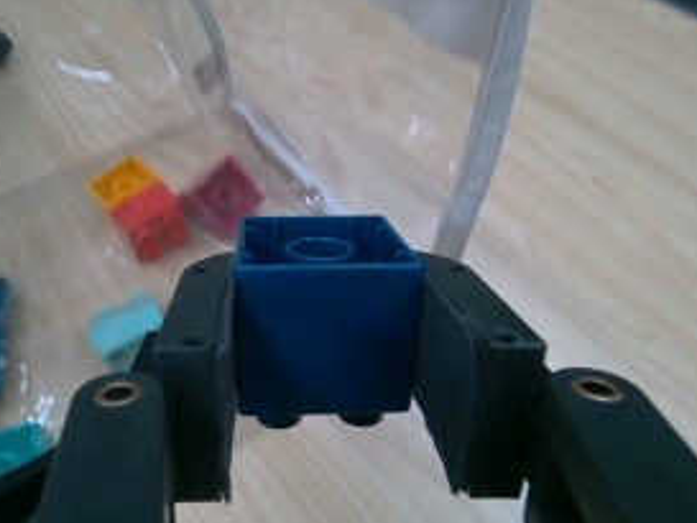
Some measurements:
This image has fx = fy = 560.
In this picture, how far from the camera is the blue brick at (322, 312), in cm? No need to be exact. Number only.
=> 9
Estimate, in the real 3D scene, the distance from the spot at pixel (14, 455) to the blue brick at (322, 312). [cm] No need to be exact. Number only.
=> 19
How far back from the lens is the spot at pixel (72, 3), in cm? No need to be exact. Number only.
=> 41
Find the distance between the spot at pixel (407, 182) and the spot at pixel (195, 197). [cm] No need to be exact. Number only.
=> 12
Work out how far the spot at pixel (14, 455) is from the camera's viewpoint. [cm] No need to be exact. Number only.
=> 21
